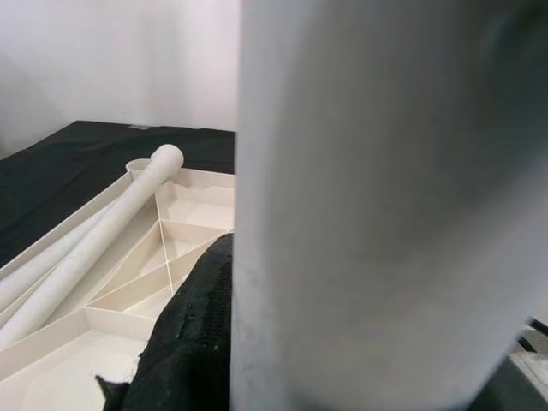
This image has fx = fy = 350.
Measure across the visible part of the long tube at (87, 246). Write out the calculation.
Physical size: about 2.7 cm
Opposite edges: (81, 241), (99, 257)
Apparent size = sqrt((99 - 81)^2 + (257 - 241)^2) = 24 px
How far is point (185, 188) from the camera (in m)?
0.57
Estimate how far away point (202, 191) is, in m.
0.57
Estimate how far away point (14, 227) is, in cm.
45.4
